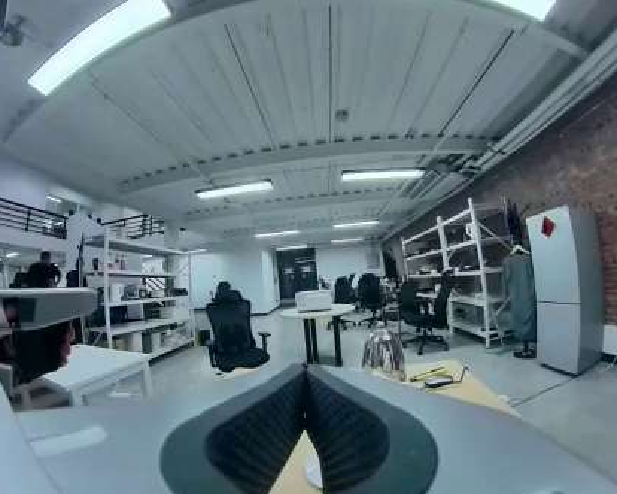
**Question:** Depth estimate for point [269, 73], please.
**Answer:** 5 ft from the camera.

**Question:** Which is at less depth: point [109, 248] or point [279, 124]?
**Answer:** Pretty sure it's point [279, 124].

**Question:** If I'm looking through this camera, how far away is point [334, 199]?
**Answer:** 15 ft.

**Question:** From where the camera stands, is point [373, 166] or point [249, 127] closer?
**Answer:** It's point [249, 127].

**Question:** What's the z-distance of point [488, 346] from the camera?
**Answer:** About 7 ft.

